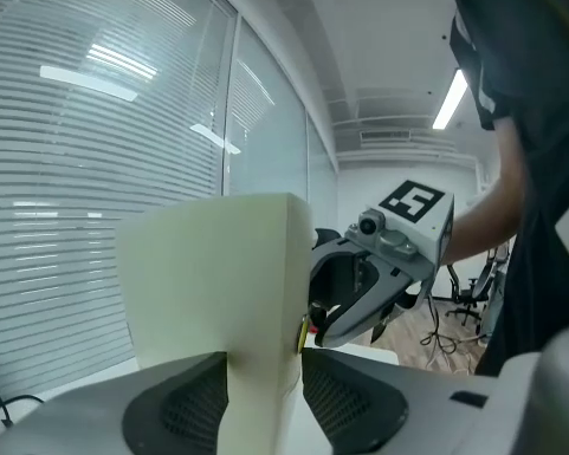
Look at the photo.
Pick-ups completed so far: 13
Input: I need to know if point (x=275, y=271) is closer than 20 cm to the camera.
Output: Yes.
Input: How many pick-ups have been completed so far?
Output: So far, 13 pick-ups have been completed.
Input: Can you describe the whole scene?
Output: A pale, cream-colored block-like object stands between the dark jaws of a gripper in an office-like room. Behind it are glass partitions with horizontal blinds, and a person in dark clothing stands on the right near another gripper device with a black-and-white square marker on it. The room has a white ceiling with lights and a wood-look floor.
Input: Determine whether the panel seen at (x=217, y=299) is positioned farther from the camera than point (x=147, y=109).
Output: No.
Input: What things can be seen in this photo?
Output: Gripper jaws, a cream-colored block-like object, another gripper device with a marker, a person, blinds, glass partitions, ceiling lights, an office chair, cables
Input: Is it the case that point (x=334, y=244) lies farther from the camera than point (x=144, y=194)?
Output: No.
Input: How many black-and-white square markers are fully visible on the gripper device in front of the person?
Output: One
